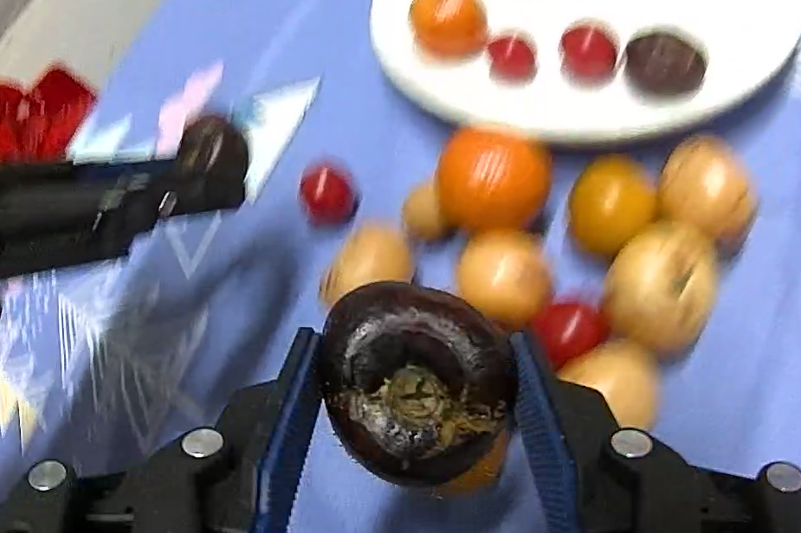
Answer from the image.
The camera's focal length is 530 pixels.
When it comes to actual width, the wider of the red tomato at (326, 192) and the big orange at (494, 178) is the big orange.
Since the red tomato at (326, 192) won't move, the big orange at (494, 178) must go to the left in the image to meet it.
